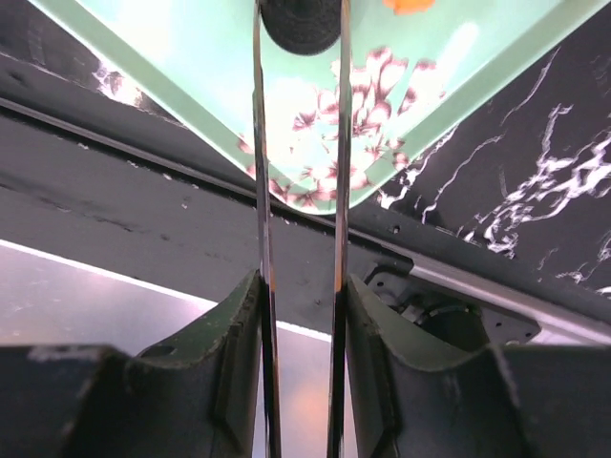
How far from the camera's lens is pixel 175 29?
0.739 feet

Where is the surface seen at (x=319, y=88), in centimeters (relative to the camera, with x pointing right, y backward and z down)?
(0.7, -24.6, -9.5)

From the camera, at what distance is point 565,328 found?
0.395 meters

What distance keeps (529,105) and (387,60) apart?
0.107 metres

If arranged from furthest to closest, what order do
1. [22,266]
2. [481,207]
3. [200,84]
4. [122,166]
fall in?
[22,266] → [481,207] → [122,166] → [200,84]

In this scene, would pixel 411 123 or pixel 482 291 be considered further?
pixel 482 291

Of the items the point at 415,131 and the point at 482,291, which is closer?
the point at 415,131

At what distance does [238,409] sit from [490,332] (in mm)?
369

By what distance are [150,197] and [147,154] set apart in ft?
0.112

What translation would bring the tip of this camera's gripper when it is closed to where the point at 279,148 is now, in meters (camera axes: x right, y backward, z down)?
(-0.020, -0.123, -0.081)

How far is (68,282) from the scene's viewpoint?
35.2 cm

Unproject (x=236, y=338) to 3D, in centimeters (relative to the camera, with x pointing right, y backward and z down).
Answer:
(-1.7, -8.7, 2.5)

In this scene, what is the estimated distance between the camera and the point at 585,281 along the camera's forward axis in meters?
0.357

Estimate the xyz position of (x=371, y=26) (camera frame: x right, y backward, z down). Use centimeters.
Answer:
(3.8, -22.4, -12.5)

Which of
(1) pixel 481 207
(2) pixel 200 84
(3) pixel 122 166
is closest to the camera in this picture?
(2) pixel 200 84

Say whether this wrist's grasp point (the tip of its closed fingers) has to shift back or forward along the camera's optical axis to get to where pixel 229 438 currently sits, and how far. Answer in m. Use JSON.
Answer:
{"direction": "back", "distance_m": 0.068}

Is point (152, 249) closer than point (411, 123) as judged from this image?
No

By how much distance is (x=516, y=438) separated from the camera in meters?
0.032

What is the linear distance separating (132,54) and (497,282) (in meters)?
0.370

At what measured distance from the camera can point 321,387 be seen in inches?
18.03

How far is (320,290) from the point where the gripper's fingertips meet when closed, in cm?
21.3

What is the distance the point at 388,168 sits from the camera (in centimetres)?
27.0

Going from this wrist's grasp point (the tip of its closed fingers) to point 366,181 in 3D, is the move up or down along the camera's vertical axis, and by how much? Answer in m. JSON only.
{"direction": "up", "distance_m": 0.058}

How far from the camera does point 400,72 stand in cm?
24.0

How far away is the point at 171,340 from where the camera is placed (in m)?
0.084

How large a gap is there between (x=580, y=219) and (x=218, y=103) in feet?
1.012

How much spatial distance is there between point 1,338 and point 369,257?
0.405m
